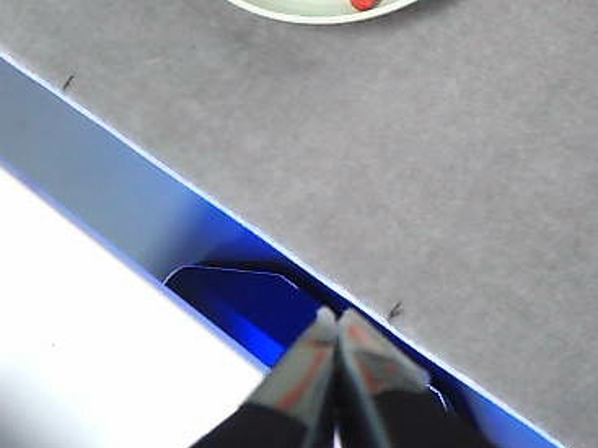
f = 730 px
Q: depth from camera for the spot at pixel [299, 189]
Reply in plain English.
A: Measured from the camera, the spot at pixel [299, 189] is 36.5 cm away.
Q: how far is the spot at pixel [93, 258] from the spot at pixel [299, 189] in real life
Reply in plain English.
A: The spot at pixel [299, 189] and the spot at pixel [93, 258] are 11.1 cm apart.
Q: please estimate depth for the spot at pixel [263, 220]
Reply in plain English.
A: The spot at pixel [263, 220] lies at roughly 36.7 cm from the camera.
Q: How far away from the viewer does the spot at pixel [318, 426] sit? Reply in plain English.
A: In this image, the depth of the spot at pixel [318, 426] is roughly 10.3 cm.
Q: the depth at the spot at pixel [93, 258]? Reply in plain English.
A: The camera is separated from the spot at pixel [93, 258] by 38.2 cm.
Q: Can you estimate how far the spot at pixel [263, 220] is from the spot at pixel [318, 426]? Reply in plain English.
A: Measured point to point, the spot at pixel [318, 426] and the spot at pixel [263, 220] are 26.6 cm apart.
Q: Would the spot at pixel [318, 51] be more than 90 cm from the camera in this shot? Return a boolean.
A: false
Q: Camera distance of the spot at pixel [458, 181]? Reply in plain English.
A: The distance from the camera to the spot at pixel [458, 181] comes out to 34.5 cm.
